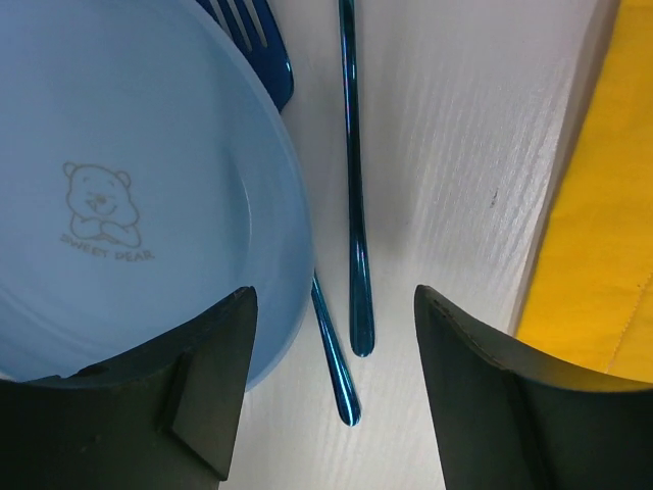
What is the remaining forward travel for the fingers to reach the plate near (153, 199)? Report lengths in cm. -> 4.3 centimeters.
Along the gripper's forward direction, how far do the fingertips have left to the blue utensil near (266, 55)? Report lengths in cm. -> 5.7 centimeters.
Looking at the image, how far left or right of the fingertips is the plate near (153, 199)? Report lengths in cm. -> Left 7.8 centimeters.
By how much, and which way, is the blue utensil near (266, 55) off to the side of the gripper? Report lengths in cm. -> Left 2.4 centimeters.
